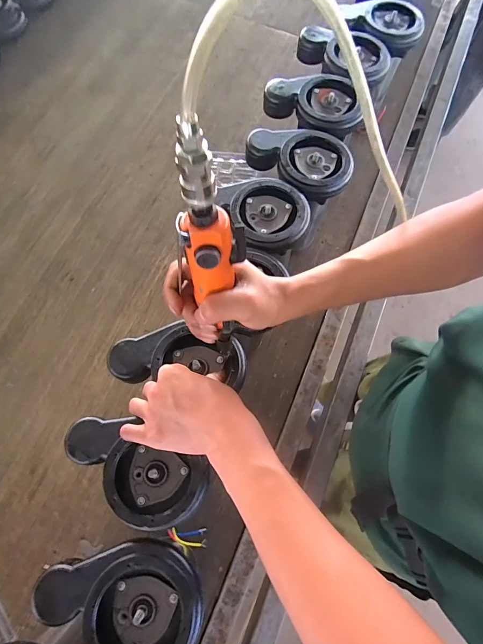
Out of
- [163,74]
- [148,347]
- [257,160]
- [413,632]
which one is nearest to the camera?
[413,632]

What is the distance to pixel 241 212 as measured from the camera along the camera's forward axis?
1.675 feet

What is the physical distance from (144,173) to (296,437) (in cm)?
65.2

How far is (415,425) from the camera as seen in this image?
36.5 centimetres

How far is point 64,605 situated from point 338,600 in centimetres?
29.3

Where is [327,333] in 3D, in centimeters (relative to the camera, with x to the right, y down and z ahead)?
(16.2, 2.6, 63.4)

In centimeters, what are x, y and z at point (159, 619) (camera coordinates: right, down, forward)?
(-8.7, 31.5, 32.4)

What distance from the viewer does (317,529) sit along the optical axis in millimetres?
224

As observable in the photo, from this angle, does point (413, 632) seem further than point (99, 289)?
No

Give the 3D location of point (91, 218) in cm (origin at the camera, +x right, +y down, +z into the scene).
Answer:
(-31.8, -21.4, 72.7)

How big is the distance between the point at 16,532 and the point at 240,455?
466 mm

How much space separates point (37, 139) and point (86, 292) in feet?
1.31

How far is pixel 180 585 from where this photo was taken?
32.2 centimetres

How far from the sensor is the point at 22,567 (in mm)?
469

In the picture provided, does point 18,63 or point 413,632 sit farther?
point 18,63

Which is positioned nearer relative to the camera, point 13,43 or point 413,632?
point 413,632

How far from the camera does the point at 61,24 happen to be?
958mm

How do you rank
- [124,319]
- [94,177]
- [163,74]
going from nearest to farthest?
[124,319]
[94,177]
[163,74]

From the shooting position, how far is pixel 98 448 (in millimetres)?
371

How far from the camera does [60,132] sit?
0.80 meters

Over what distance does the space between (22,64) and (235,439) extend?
1.11 meters

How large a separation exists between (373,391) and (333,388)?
0.36 m

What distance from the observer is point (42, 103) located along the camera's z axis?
2.783ft
